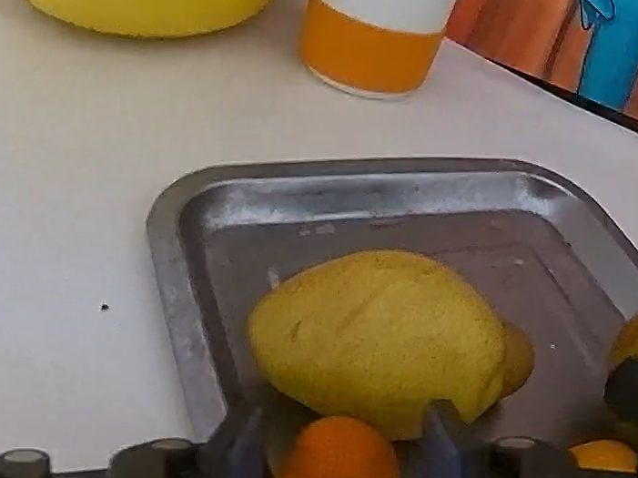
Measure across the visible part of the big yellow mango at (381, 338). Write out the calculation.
Physical size ~ 7.0 cm
Opposite edges: (264, 298), (505, 381)
Apparent size = sqrt((505 - 264)**2 + (381 - 298)**2) = 255 px
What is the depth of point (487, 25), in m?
0.684
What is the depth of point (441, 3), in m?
0.335
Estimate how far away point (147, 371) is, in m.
0.193
